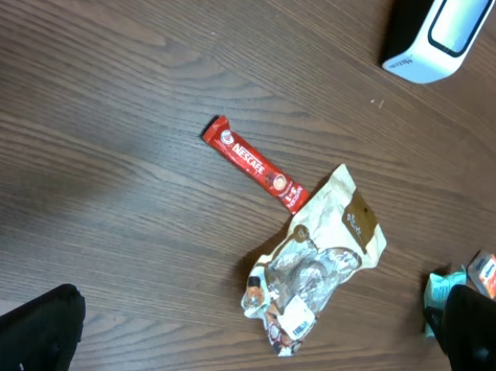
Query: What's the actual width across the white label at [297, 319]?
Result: 1.5 in wide.
